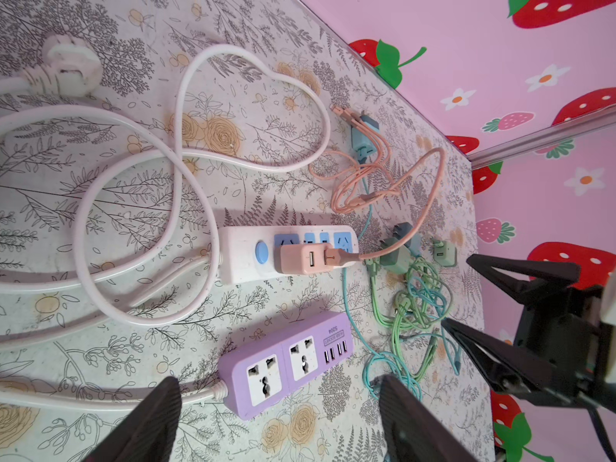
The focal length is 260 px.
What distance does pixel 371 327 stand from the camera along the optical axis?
0.397 metres

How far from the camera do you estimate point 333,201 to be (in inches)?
14.82

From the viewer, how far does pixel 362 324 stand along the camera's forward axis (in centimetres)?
38.6

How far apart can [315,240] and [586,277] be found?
0.699 meters

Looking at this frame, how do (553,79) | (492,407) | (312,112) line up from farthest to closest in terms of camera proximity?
(492,407), (553,79), (312,112)

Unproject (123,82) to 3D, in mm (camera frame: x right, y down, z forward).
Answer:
(-164, -122, 216)

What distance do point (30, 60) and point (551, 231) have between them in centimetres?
96.1

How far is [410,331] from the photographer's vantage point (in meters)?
0.469

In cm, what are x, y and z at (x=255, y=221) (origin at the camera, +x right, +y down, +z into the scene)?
(-6.2, -0.9, 28.6)

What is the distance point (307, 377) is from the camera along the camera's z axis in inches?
10.47

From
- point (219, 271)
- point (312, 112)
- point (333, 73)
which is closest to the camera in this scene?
point (219, 271)

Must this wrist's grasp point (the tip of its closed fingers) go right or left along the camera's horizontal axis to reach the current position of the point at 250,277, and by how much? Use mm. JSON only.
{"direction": "left", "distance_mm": 45}

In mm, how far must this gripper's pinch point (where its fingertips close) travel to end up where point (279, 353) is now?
168

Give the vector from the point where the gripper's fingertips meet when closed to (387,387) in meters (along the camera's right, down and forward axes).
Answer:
(0.037, -0.006, -0.003)

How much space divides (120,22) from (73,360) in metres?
0.268

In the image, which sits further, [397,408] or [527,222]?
[527,222]

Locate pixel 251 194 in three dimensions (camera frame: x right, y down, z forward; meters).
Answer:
(-0.066, -0.038, 0.288)

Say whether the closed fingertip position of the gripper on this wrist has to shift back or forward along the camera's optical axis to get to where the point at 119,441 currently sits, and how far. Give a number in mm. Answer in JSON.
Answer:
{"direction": "back", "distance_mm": 33}

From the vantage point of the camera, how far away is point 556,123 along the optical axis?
2.336 ft

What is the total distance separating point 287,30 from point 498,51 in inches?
16.04

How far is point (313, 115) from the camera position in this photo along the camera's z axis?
0.379m

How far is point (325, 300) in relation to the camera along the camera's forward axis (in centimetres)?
34.2

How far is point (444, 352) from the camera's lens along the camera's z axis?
539mm

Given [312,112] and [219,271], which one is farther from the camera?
[312,112]

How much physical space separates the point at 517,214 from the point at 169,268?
0.868 metres

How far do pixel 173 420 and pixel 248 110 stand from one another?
11.63 inches

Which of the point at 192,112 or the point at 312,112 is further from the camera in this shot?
the point at 312,112
